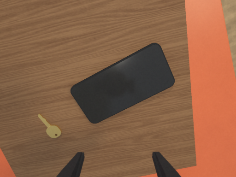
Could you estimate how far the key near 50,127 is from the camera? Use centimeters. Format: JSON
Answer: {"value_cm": 23.9}
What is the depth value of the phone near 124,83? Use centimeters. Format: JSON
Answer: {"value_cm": 21.6}
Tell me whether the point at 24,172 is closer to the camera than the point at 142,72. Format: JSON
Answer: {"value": false}
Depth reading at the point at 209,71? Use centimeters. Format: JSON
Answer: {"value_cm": 22.3}
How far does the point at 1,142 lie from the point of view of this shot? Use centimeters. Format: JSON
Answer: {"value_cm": 24.9}
